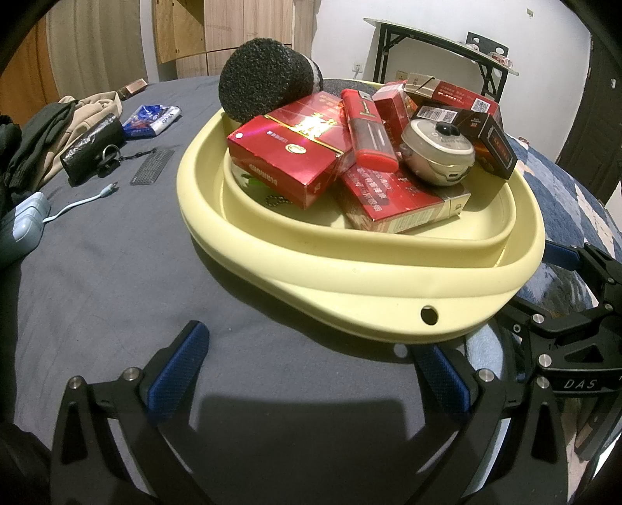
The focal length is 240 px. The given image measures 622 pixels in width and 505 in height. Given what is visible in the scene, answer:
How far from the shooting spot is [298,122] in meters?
0.11

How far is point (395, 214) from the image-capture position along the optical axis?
10.4 centimetres

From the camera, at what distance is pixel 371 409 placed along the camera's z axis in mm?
80

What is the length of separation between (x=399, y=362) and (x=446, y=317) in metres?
0.04

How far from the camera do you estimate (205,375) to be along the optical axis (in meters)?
0.08

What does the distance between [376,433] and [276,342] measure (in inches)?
2.28

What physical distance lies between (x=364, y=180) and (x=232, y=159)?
0.07 meters

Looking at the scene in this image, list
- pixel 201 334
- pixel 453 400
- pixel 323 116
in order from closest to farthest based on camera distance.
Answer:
pixel 453 400 → pixel 201 334 → pixel 323 116

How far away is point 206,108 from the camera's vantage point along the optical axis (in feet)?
0.71

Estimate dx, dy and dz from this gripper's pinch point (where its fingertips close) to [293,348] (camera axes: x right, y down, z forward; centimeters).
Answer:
(-0.6, 0.2, -3.7)

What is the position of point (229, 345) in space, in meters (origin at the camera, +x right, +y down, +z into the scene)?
(-0.033, 0.036, 0.092)

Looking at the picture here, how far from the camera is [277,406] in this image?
8.0cm

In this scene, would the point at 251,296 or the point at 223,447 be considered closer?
the point at 223,447

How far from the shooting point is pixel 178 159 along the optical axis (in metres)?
0.16

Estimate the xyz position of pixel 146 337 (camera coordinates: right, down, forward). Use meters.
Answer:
(-0.076, 0.037, 0.089)

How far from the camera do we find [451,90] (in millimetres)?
119

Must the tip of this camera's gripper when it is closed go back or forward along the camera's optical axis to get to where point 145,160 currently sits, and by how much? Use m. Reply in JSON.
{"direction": "forward", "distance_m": 0.032}

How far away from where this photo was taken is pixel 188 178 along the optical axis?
100 millimetres

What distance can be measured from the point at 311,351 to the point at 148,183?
165mm

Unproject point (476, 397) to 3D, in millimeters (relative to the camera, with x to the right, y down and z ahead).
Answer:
(57, 46, 54)

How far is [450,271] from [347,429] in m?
0.07

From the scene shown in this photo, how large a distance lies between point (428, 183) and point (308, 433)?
140 mm

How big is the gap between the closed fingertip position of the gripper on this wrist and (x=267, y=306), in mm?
36

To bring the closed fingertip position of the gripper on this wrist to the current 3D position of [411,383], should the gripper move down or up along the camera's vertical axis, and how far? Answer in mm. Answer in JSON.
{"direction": "down", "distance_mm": 20}

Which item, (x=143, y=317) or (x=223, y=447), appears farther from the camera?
(x=143, y=317)

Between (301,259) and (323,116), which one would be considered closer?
(301,259)

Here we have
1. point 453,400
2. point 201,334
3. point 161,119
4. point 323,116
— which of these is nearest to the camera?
point 453,400
